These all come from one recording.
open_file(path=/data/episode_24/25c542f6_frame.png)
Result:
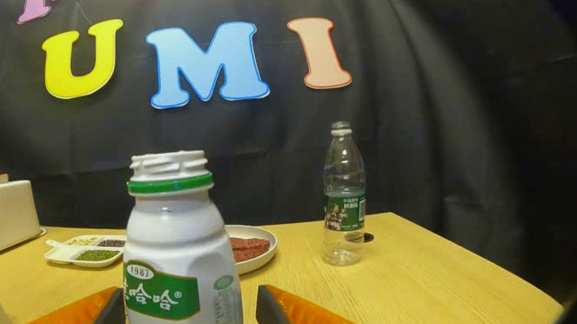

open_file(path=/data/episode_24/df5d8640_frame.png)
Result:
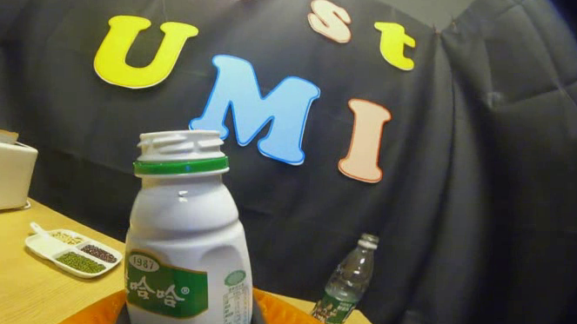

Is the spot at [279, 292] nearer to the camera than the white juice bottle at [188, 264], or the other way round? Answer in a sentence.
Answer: Looking at the white juice bottle at [188, 264] and the spot at [279, 292], the camera sits closer to the white juice bottle at [188, 264].
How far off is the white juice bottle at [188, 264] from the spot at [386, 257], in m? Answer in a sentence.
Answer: The actual distance between the spot at [386, 257] and the white juice bottle at [188, 264] is close to 0.950 metres.
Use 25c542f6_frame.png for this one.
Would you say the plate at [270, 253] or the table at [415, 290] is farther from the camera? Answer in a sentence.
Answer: Looking at the plate at [270, 253] and the table at [415, 290], the one further back is the plate.
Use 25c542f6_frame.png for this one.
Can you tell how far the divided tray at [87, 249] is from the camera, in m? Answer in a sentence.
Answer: From the lens, the divided tray at [87, 249] is about 0.467 metres away.
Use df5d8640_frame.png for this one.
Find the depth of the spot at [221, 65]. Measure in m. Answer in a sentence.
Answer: The depth at the spot at [221, 65] is 0.887 metres.
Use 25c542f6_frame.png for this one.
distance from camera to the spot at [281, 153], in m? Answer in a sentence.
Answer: From the lens, the spot at [281, 153] is about 0.887 metres away.
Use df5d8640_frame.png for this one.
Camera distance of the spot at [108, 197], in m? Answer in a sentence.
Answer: The depth of the spot at [108, 197] is 0.766 metres.
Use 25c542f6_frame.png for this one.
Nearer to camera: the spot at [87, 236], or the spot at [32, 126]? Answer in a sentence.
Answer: Measured from the camera, the closer of the spot at [87, 236] and the spot at [32, 126] is the spot at [87, 236].
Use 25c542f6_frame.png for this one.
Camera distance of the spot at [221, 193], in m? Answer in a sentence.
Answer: The camera sees the spot at [221, 193] at a depth of 0.856 metres.
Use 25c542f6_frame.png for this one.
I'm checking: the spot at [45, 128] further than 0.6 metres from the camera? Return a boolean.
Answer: true
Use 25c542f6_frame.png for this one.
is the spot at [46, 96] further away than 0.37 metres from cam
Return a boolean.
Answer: true
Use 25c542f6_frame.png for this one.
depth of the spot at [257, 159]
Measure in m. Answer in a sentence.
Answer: Looking through the camera, the spot at [257, 159] is about 0.872 metres away.
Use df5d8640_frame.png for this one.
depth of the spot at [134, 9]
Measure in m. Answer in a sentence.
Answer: The camera sees the spot at [134, 9] at a depth of 0.892 metres.
